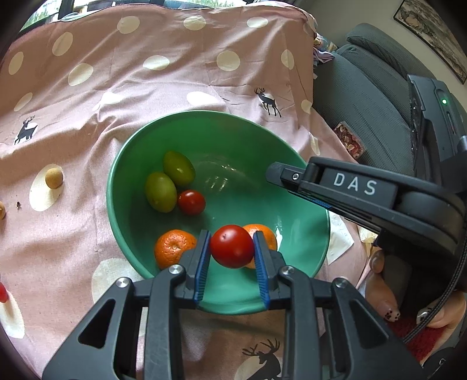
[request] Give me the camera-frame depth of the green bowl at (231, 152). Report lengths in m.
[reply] 0.232 m.
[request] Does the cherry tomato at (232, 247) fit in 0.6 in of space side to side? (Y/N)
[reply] N.
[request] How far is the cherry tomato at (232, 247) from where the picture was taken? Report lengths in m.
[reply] 0.104 m.
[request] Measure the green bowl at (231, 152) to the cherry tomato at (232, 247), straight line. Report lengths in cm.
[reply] 15.3 cm.
